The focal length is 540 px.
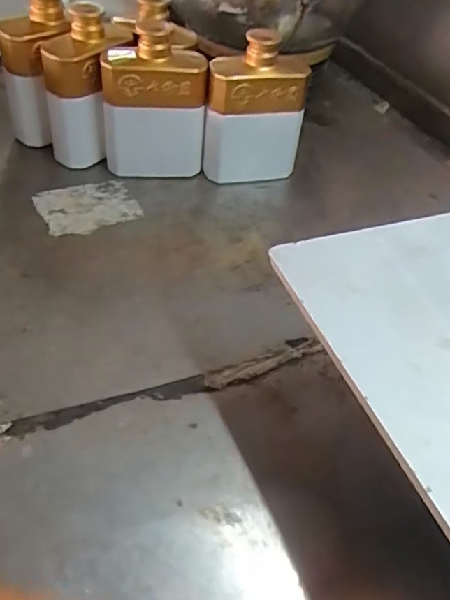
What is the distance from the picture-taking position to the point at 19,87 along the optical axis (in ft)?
2.144

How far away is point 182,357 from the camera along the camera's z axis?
47.0 cm

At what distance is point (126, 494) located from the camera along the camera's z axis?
1.235ft

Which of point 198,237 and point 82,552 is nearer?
point 82,552

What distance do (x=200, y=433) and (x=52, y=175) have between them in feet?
1.272

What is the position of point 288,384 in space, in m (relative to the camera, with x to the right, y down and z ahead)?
(0.054, 0.071, 0.451)

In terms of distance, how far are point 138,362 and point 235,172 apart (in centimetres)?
29.1

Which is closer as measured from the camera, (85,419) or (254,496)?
(254,496)

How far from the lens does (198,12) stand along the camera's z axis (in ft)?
2.114

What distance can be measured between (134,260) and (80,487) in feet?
0.782

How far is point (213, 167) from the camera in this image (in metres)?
0.642

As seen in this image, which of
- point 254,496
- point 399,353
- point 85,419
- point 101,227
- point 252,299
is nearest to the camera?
point 399,353

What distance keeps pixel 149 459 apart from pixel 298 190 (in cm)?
37.6

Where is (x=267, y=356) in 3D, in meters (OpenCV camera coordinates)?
(0.038, 0.050, 0.476)

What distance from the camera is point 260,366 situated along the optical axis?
1.534 ft

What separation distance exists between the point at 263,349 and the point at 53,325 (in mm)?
189

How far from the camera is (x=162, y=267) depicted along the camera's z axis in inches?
21.37

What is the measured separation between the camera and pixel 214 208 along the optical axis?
615 mm

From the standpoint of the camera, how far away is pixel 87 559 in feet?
1.127

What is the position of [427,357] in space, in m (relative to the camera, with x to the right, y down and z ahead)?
(0.125, 0.036, 0.329)

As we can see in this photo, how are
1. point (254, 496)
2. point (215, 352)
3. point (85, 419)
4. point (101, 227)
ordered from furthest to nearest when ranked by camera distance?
point (101, 227) > point (215, 352) > point (85, 419) > point (254, 496)

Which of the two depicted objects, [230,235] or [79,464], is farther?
[230,235]

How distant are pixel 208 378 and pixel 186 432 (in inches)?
2.20
